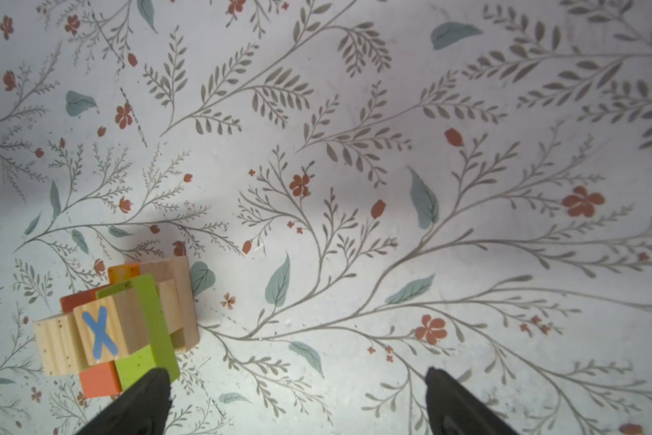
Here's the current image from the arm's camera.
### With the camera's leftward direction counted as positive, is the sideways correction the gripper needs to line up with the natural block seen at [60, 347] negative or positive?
Positive.

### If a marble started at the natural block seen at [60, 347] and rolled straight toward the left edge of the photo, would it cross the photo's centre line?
No.

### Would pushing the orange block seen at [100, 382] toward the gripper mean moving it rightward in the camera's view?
Yes.

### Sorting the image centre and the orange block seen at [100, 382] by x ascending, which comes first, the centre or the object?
The object.

